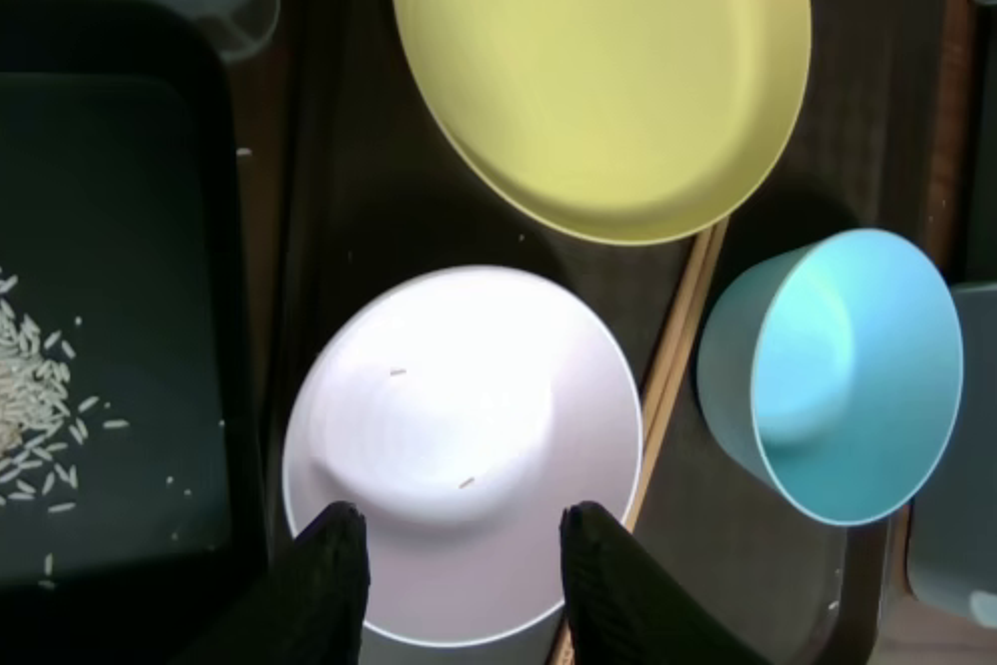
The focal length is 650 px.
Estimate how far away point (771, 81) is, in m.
0.278
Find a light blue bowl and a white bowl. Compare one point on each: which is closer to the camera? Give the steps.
Light blue bowl: pixel (829, 345), depth: about 30.6 cm
White bowl: pixel (465, 421), depth: about 24.8 cm
Depths: 24.8 < 30.6
Closer to the camera: white bowl
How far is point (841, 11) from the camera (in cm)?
31.0
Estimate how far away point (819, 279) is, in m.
0.293
